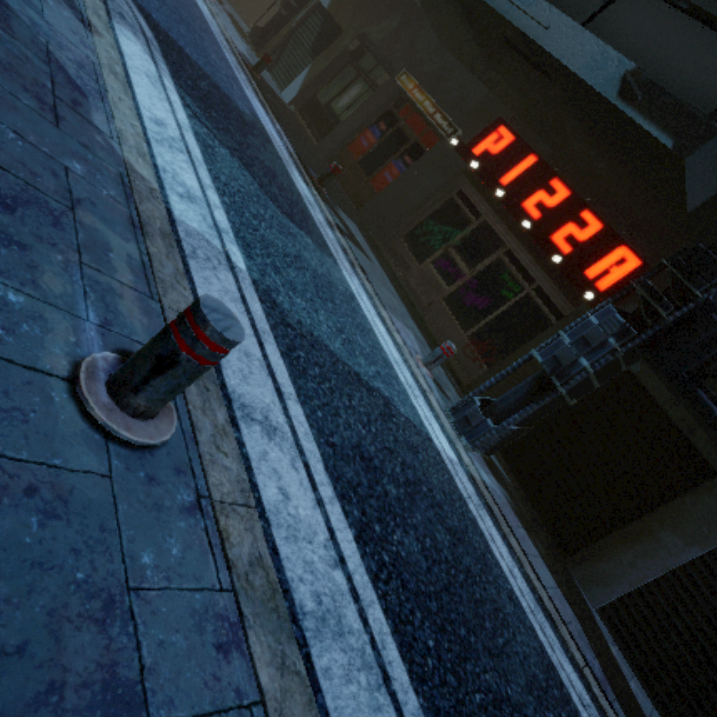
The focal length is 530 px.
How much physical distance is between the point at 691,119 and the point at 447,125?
270 inches

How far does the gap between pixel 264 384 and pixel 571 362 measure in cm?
471

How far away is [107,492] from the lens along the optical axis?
1898 mm

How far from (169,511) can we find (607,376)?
6601 millimetres

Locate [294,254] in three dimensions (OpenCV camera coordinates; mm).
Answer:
(-721, -1165, 6195)

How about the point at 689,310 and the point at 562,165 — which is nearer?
the point at 689,310

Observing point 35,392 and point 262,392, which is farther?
point 262,392

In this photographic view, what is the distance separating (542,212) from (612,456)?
15.3 ft

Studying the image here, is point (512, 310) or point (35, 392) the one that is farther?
point (512, 310)

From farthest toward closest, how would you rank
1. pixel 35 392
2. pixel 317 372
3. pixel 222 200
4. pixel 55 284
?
pixel 222 200, pixel 317 372, pixel 55 284, pixel 35 392

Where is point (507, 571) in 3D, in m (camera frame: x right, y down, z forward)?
(1.54, 2.19, 5.30)

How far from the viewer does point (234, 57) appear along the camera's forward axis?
1326cm

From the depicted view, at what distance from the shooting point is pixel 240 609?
6.63ft

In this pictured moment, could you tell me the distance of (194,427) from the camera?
2.53m

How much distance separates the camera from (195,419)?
2.57 m

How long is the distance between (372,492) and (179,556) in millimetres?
1979

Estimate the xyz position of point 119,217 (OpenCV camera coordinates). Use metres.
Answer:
(-1.42, -0.83, 3.30)

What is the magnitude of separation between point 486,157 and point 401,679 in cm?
1063

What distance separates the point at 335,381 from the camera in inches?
183

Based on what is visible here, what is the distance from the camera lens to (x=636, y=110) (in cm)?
665

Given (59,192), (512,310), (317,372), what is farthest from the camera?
(512,310)

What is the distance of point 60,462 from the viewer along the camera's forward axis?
182 centimetres

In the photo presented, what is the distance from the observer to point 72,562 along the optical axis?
162 centimetres
